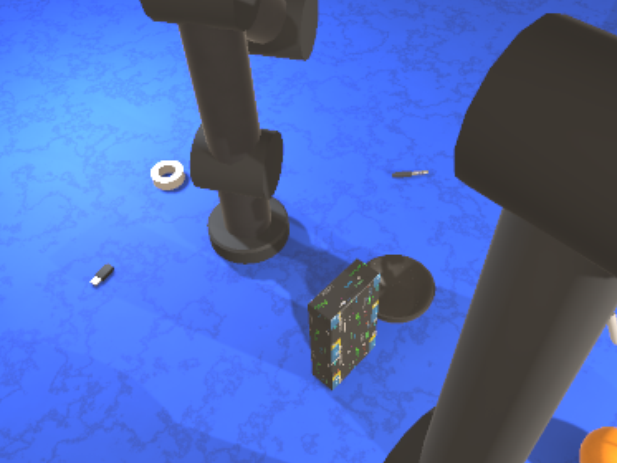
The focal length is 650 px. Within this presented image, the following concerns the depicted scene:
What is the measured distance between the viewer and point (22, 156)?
1208mm

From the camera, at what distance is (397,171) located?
3.759ft

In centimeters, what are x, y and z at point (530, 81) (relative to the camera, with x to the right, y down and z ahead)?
(10.0, -6.7, 29.3)

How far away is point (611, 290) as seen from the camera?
13.38 inches

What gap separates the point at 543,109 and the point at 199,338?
0.733 m

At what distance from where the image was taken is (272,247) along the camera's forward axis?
101.0cm

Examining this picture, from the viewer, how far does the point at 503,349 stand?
0.391 m

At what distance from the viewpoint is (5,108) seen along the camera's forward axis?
1.303 metres

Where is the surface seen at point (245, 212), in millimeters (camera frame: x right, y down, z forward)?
(-94, -28, 969)

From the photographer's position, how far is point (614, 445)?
2.468 ft

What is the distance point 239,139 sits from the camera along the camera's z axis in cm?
85.5

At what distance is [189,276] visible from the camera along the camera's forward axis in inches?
39.87

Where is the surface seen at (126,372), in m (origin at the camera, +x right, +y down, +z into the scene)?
(-0.253, 0.196, 0.910)
